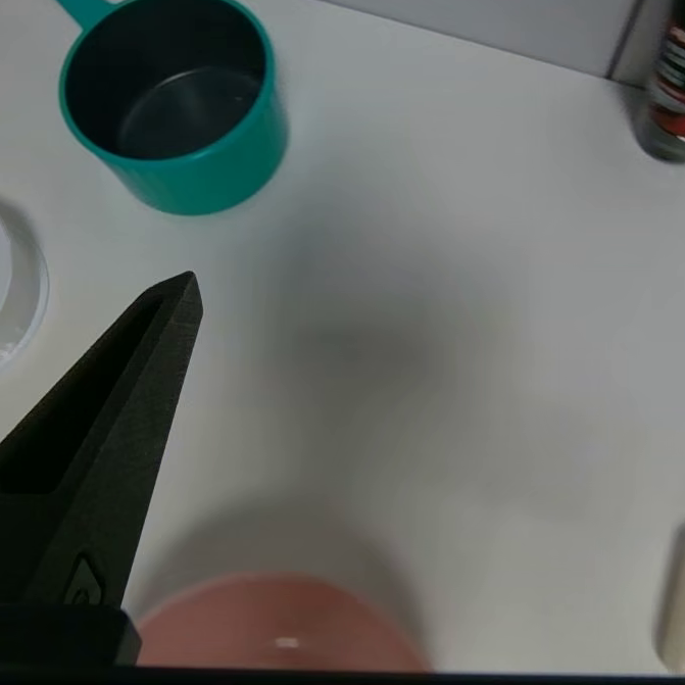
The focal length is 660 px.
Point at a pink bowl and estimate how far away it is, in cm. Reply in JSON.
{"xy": [255, 620], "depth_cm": 28.7}
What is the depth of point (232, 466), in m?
0.34
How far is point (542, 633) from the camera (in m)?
0.31
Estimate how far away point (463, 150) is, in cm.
40.0
